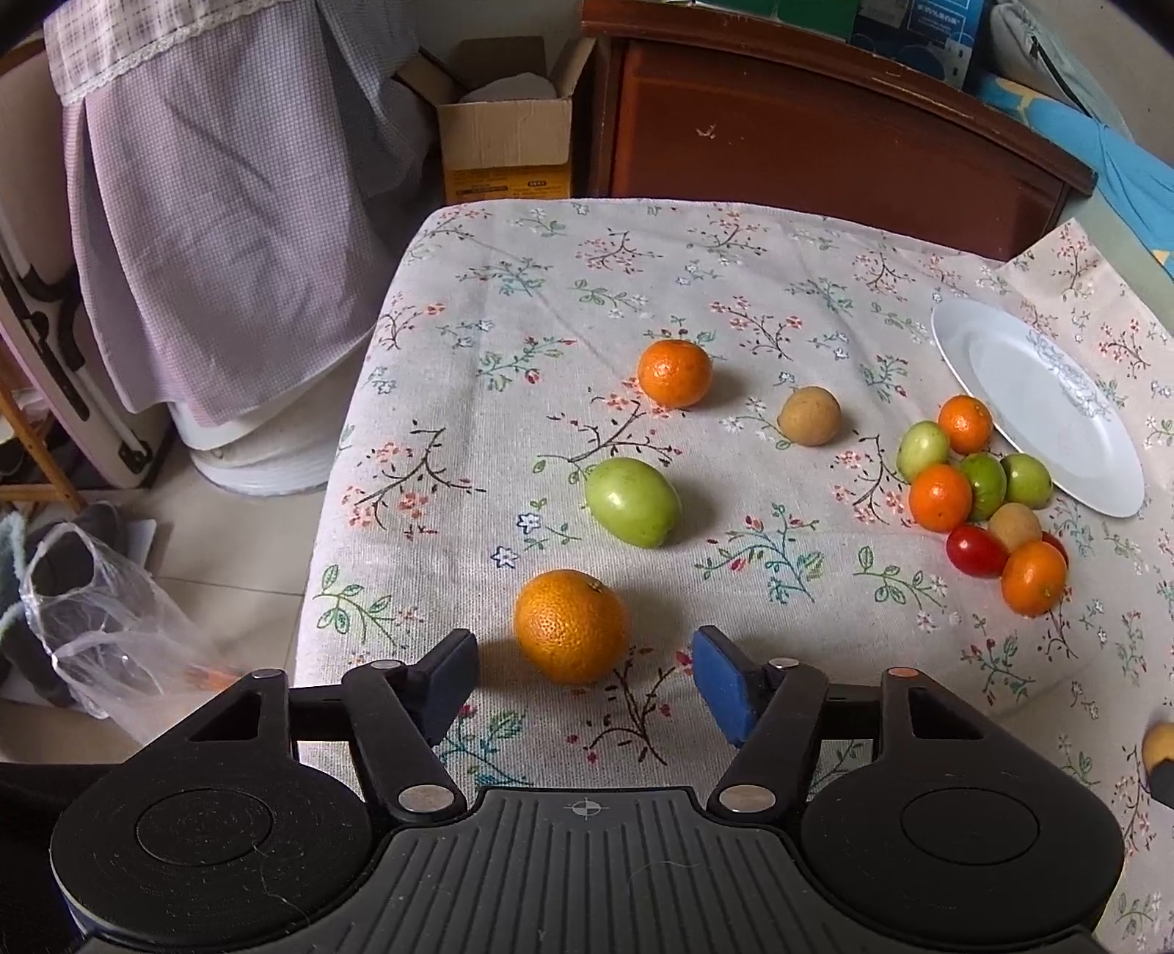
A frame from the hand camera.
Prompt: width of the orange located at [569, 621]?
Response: 3.4 cm

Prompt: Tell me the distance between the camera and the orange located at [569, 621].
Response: 14.7 cm

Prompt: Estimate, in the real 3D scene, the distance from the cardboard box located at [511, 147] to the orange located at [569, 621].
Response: 47.2 cm

